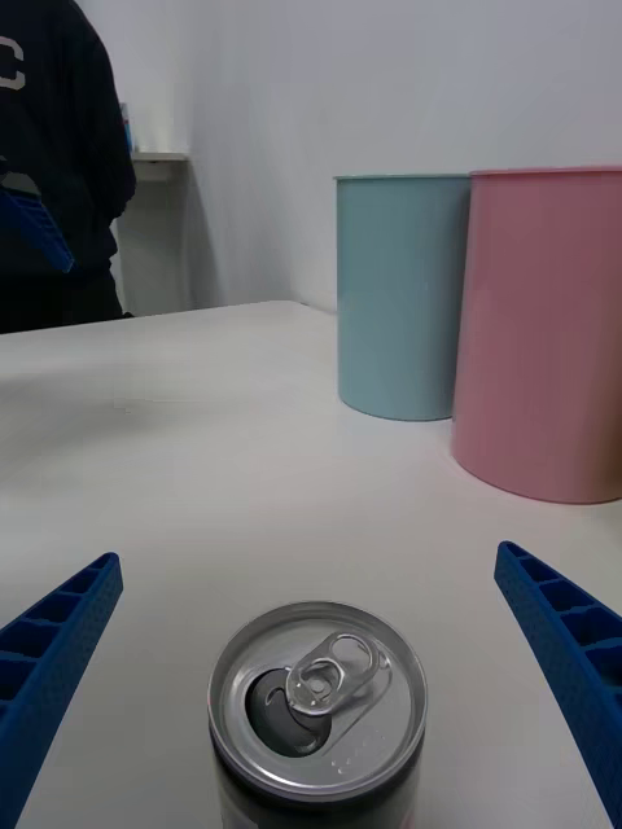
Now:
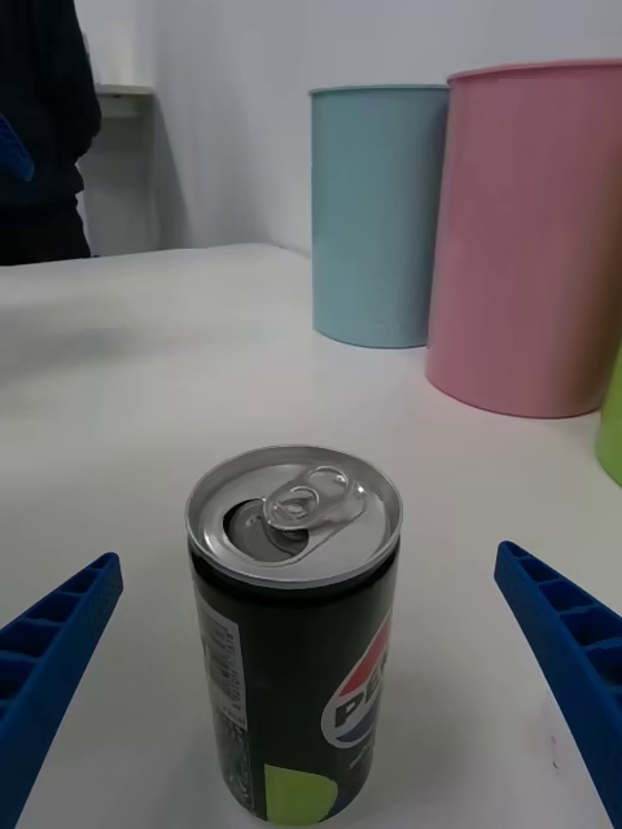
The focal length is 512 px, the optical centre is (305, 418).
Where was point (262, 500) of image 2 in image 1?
[284, 670]
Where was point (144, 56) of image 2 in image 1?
[179, 126]
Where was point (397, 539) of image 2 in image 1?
[422, 732]
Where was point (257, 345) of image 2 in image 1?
[282, 417]
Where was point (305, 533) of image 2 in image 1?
[328, 716]
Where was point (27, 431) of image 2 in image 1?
[56, 514]
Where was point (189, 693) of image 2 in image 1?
out of view
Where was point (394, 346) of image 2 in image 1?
[419, 420]
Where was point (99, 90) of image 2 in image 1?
[136, 157]
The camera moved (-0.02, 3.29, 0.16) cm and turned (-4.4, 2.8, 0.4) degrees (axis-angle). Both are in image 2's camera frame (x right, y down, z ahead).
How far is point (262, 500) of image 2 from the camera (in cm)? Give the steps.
In image 1: (284, 670)
Lens distortion: small
With the camera's turn undone = (284, 670) rotated by (4.4, -2.8, -0.4) degrees = (262, 624)
Disparity in y = 624 - 500 = 124 px
Pixels from centre = 624 - 418 = 206 px
Depth = (focal length · move down - pixels from centre · move ahead) / disparity = (512 · 3.29 - 206 · 0.16) / 124 = (1684.48 - 32.96) / 124 = 1651.52 / 124 = 13.3 cm
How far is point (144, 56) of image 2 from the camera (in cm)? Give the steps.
In image 1: (179, 126)
Lens distortion: too large to triangulate
Estimated depth ≈ 134.9 cm
